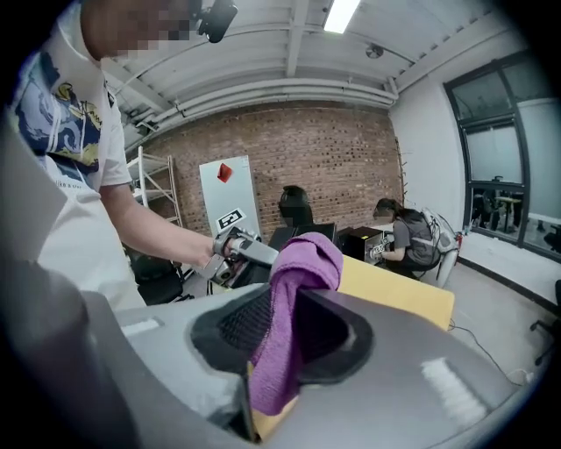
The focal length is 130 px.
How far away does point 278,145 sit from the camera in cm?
172.7

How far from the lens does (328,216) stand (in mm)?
1994

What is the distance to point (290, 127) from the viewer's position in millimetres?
1681

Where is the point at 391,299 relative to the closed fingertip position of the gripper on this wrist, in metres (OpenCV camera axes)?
(0.351, 0.195, 0.215)

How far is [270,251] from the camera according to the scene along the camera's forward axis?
0.199 m

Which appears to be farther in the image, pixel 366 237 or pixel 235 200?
pixel 366 237

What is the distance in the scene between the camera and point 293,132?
170.1 cm

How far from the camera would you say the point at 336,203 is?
1.957 m

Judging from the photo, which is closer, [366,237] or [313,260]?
[313,260]

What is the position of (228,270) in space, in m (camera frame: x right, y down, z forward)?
(-0.099, 0.085, 0.216)

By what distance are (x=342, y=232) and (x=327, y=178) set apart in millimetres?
1048

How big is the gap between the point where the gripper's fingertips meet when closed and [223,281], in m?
0.161

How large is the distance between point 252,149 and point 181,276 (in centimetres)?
181.1

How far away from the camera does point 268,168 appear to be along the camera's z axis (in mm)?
1790

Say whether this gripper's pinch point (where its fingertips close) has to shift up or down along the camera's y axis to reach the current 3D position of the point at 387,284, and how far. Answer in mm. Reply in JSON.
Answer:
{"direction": "down", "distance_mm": 176}

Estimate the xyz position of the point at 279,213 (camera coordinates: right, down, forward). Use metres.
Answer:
(-0.079, -0.135, 1.938)

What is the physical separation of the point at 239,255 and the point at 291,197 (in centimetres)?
96.9

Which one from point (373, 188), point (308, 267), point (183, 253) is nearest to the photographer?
point (308, 267)

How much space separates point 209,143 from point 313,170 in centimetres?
159.4

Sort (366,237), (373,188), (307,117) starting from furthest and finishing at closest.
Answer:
(373,188)
(307,117)
(366,237)

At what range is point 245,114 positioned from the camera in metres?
1.591

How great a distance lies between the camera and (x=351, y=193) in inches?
76.00

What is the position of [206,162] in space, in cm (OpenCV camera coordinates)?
(-115.5, -88.8, 169.4)

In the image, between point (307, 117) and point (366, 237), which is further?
point (307, 117)

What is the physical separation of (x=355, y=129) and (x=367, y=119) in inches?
14.47

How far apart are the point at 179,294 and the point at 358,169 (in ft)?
8.960

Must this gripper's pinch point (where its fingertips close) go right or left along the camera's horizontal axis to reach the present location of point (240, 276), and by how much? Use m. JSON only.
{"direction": "left", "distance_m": 0.070}
